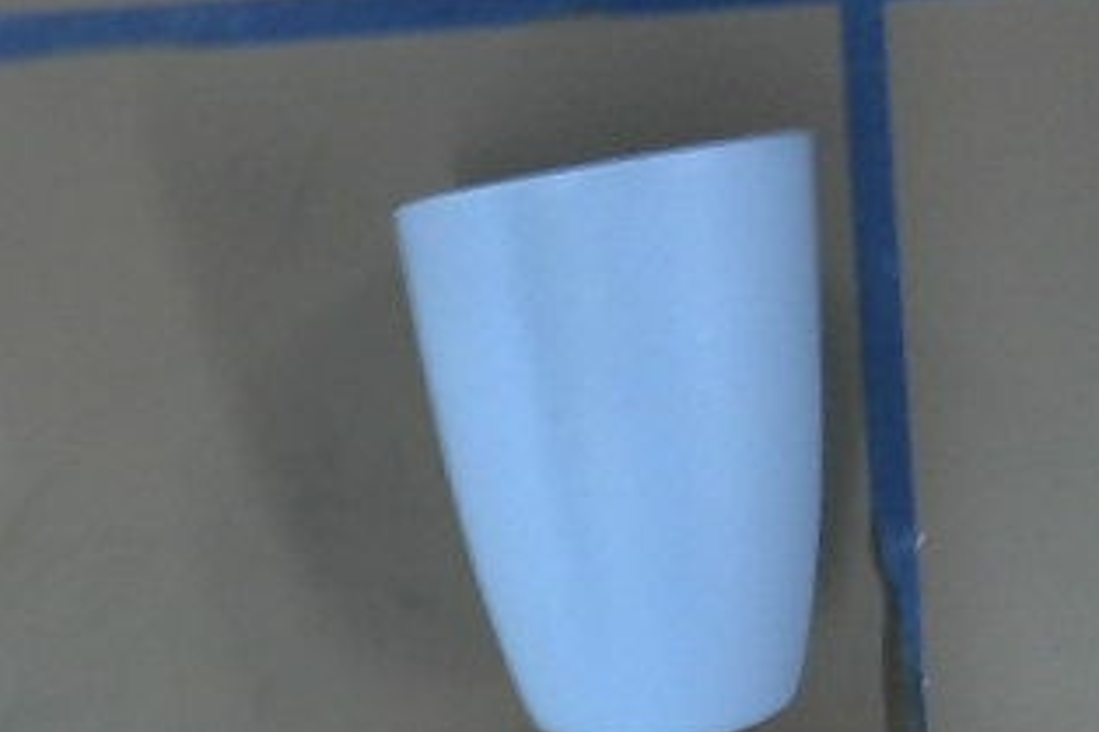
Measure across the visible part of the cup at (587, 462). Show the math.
Real size ~ 6.8 cm
Edges: (454, 487), (819, 420)
Size in pixels = sqrt((819 - 454)**2 + (487 - 420)**2) = 371 px
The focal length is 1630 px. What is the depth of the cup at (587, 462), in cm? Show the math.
Depth = focal length * real size / size in pixels = 1630 * 6.8 / 371 = 29.9 cm
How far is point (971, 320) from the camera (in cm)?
35.7
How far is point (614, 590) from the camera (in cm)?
29.7
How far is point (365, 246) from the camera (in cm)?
34.6
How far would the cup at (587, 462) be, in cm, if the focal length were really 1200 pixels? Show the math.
Depth = focal length * real size / size in pixels = 1200 * 6.8 / 371 = 22.0 cm
